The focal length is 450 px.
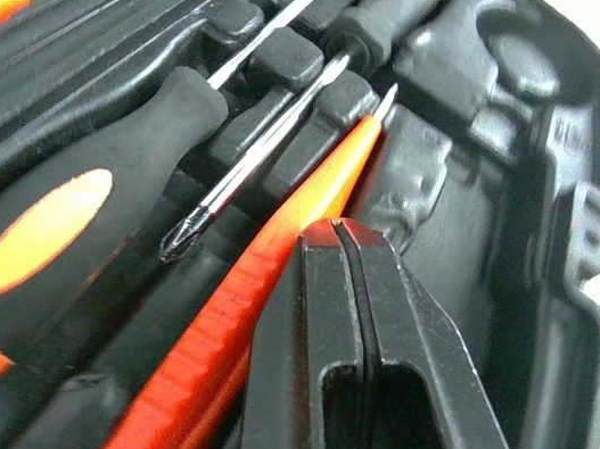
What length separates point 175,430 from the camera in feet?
0.245

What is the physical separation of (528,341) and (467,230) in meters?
0.041

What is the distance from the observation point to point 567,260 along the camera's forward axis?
11.9 cm

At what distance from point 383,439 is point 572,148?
13.4 centimetres

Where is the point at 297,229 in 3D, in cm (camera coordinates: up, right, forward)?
(-0.1, 0.0, 9.9)

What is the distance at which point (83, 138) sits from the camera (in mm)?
97

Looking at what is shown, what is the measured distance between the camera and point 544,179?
0.468ft

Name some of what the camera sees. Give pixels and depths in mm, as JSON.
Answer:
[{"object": "small orange screwdriver", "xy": [243, 298], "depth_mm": 87}]

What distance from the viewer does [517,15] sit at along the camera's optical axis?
0.189 meters

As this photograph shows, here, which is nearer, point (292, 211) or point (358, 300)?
point (358, 300)

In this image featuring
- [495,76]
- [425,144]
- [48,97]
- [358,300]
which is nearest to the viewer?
[358,300]

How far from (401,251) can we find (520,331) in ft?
0.129

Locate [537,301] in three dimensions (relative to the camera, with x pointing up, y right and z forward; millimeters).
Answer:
(-21, 63, 118)

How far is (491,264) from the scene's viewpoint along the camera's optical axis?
0.456 ft

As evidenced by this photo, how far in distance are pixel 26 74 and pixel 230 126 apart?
46 millimetres

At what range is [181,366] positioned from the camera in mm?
79

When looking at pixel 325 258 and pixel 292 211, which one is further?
pixel 292 211

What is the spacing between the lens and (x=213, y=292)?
96 millimetres
